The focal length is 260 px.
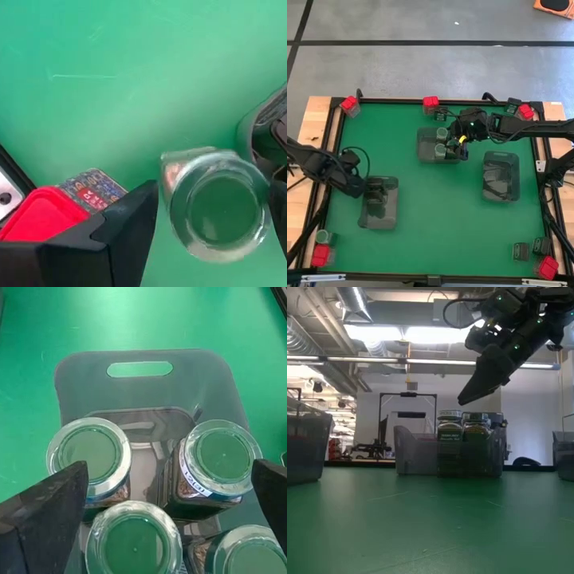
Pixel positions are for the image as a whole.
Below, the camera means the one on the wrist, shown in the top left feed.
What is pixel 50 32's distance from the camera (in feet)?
0.74

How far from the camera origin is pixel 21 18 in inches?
9.02

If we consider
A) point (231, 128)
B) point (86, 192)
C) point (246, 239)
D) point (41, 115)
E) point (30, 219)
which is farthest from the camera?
point (41, 115)

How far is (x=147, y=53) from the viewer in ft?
0.70

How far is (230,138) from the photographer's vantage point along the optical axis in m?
0.21

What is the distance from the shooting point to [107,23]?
0.22 meters

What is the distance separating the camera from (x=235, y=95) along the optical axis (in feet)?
0.67

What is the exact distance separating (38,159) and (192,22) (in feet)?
0.56

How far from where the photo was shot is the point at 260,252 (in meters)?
0.21

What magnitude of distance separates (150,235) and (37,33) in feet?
0.66

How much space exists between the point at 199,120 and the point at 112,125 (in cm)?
7.2

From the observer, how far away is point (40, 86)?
0.23 meters

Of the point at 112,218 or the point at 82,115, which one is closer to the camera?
the point at 112,218

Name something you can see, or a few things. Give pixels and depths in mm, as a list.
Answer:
- jar [219, 209]: 99 mm

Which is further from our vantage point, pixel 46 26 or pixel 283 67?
pixel 46 26

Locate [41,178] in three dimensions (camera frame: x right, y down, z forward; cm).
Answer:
(-8.4, 2.9, 23.3)

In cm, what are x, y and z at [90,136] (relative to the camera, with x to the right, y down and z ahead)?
(-4.3, -0.6, 22.5)

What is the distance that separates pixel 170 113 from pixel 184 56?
4.8 centimetres
